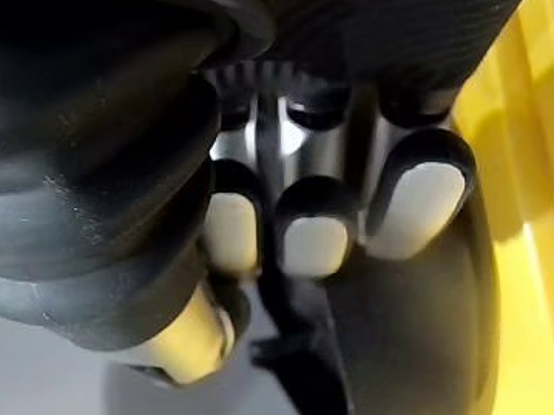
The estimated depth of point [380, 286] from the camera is 5.1 in.
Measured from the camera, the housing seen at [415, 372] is 5.4 in away.
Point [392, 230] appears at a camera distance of 4.4 in.
